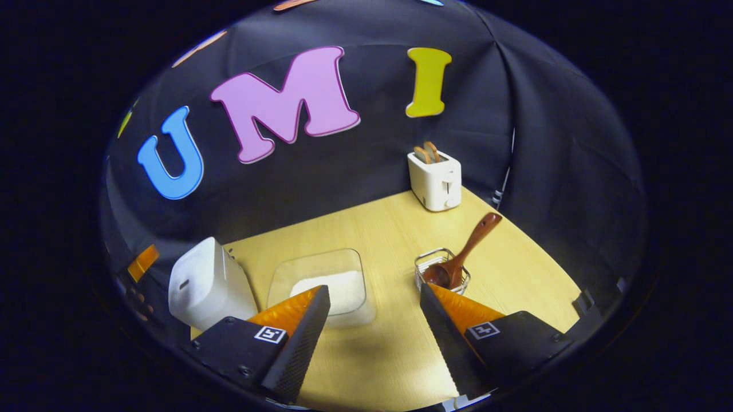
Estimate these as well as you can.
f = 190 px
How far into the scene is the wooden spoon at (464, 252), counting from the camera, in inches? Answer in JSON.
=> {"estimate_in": 10.2}
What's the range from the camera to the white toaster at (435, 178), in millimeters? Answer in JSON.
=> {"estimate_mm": 503}
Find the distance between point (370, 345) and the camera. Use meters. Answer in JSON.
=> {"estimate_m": 0.257}
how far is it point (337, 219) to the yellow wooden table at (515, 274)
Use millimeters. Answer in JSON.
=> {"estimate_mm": 596}
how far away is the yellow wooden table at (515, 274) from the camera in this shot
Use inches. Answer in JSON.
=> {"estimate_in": 11.4}
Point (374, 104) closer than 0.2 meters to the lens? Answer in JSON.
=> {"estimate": false}
